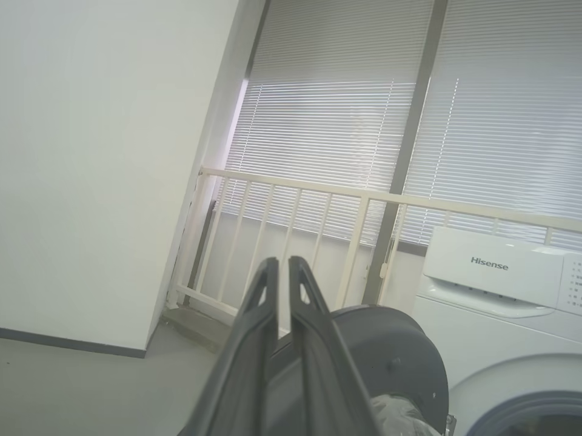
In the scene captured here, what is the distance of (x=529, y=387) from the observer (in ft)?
1.360

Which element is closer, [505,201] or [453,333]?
[453,333]

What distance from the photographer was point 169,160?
48.36 inches

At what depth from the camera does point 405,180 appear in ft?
4.267

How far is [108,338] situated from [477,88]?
1.895 meters

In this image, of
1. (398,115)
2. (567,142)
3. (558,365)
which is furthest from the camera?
(398,115)

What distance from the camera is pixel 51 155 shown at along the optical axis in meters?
1.057

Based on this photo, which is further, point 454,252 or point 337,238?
point 337,238

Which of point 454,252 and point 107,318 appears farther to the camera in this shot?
point 107,318

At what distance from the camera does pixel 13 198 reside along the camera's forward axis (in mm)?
1035

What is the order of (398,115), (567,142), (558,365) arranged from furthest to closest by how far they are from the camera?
1. (398,115)
2. (567,142)
3. (558,365)

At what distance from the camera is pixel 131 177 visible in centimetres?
117.8

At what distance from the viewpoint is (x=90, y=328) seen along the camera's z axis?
1.198 meters

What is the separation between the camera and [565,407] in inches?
15.52

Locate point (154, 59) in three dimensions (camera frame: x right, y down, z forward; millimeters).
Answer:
(-547, -637, 1148)

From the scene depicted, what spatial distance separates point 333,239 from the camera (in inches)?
53.52

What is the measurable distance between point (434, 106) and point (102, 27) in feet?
4.567

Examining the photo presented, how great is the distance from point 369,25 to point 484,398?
5.451ft

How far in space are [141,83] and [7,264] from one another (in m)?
0.851

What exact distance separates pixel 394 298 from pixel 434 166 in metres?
0.589

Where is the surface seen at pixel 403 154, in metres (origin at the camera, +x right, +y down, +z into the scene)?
(0.509, -0.287, 1.323)

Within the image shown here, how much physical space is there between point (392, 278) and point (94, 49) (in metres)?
1.489

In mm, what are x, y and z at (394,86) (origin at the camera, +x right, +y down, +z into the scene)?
(501, -636, 1392)
